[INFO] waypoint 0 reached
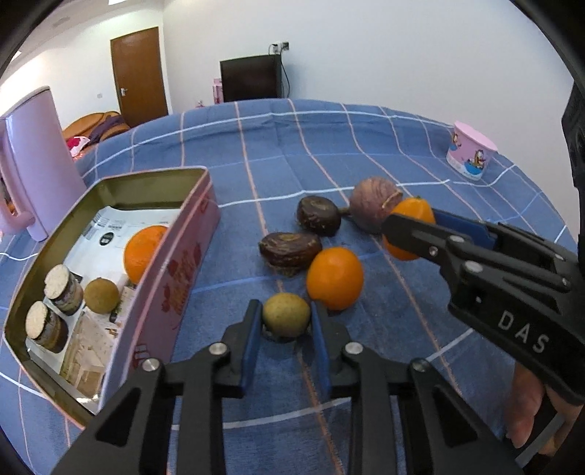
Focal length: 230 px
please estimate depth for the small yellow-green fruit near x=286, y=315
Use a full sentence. The small yellow-green fruit near x=286, y=315 lies at roughly 10.8 cm from the camera.
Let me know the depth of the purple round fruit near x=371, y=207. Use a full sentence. Seen from the camera, the purple round fruit near x=371, y=207 lies at a depth of 15.9 cm.
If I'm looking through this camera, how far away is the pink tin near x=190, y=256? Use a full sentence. The camera sees the pink tin near x=190, y=256 at a depth of 14.4 cm.
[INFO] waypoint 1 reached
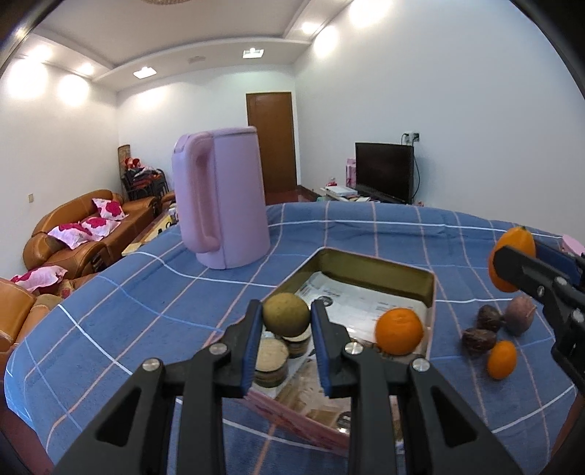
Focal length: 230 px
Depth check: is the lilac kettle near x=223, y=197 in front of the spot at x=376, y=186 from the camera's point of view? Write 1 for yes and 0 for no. 1
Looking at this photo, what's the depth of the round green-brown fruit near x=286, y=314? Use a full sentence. From the viewpoint of this photo, the round green-brown fruit near x=286, y=314 is 10.7 cm away.
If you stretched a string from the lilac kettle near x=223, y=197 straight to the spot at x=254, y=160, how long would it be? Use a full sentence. Between the lilac kettle near x=223, y=197 and the spot at x=254, y=160, the distance is 7.7 cm.
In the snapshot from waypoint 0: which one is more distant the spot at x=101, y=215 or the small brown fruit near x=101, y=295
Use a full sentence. As for the spot at x=101, y=215 and the small brown fruit near x=101, y=295, the farther away is the spot at x=101, y=215.
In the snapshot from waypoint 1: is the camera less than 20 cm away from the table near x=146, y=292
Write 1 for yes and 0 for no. 0
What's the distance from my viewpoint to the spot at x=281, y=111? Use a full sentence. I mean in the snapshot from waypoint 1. The camera is separated from the spot at x=281, y=111 by 371.9 cm.
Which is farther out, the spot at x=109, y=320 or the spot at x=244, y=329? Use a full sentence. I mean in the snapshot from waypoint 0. Between the spot at x=109, y=320 and the spot at x=244, y=329, the one lying at greater depth is the spot at x=109, y=320.
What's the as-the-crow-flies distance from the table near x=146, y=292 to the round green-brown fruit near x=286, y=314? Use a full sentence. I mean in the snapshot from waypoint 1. The 3D distance between the table near x=146, y=292 and the round green-brown fruit near x=286, y=314 comes to 26.2 cm.
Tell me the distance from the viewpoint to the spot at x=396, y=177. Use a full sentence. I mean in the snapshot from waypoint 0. The range from the camera to the spot at x=396, y=177 is 26.0 cm.
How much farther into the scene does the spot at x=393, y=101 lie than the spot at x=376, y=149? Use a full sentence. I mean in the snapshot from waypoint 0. The offset in depth of the spot at x=393, y=101 relative to the spot at x=376, y=149 is 57.1 cm.
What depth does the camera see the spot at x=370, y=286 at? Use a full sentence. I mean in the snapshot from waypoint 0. Measured from the camera, the spot at x=370, y=286 is 14.9 cm away.
